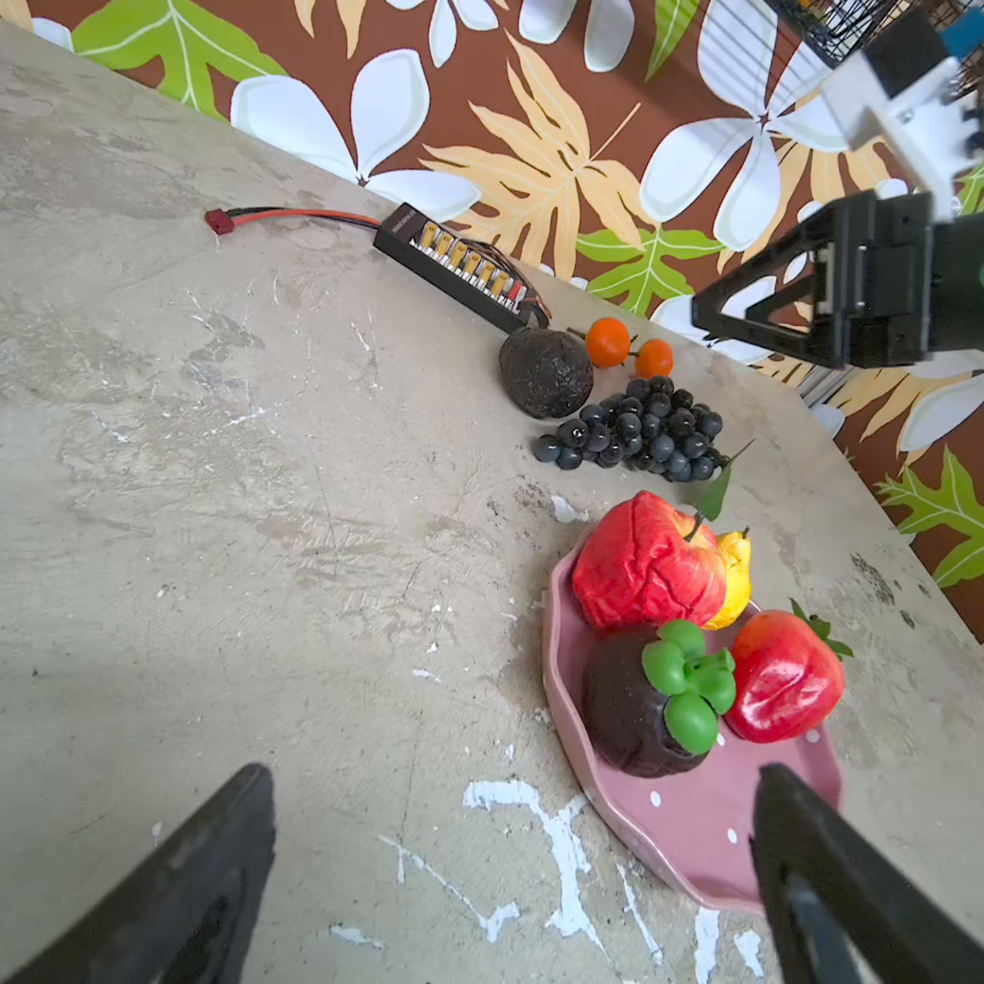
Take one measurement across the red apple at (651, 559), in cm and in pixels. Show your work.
Actual size: about 7.2 cm
Opposite edges: (575, 566), (720, 554)
Apparent size = sqrt((720 - 575)^2 + (566 - 554)^2) = 145 px
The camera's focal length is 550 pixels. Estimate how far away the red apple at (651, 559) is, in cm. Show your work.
Depth = focal length * actual size / apparent size = 550 * 7.2 / 145 = 27.3 cm
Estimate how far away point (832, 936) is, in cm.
8.1
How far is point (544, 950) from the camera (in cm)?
20.2
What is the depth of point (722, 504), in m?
0.485
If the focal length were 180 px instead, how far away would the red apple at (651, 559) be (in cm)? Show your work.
Depth = focal length * actual size / apparent size = 180 * 7.2 / 145 = 8.9 cm
